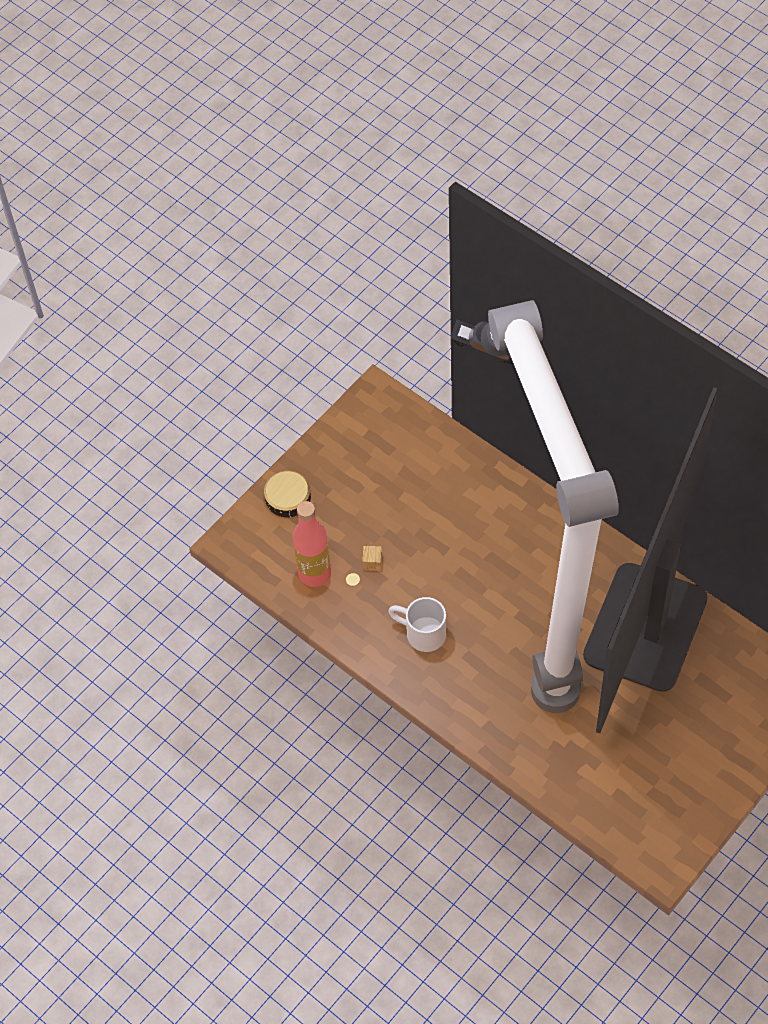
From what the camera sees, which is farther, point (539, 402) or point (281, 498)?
point (281, 498)

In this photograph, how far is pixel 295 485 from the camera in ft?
12.224

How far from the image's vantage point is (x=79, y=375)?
188.54 inches

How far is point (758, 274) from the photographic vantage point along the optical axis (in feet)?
15.954

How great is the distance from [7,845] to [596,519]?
1.869m

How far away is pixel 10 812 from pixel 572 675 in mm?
1414

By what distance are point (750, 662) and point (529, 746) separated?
1.383 ft

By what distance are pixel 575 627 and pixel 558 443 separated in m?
0.425

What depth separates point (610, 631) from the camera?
358.1cm

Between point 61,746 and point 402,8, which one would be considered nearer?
point 61,746

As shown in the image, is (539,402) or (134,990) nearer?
(539,402)

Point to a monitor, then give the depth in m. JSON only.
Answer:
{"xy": [652, 599], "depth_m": 3.439}

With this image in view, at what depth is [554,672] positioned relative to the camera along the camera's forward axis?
3.410 meters

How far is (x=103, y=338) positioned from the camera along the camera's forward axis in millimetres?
4840

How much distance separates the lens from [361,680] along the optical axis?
3575mm

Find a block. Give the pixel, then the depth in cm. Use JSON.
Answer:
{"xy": [372, 558], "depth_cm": 364.6}

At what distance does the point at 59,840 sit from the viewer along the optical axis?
420.8 centimetres

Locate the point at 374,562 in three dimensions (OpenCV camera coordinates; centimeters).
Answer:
(-1.7, 9.1, 364.4)

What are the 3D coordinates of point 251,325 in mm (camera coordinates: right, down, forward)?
(-317, -446, 4843)
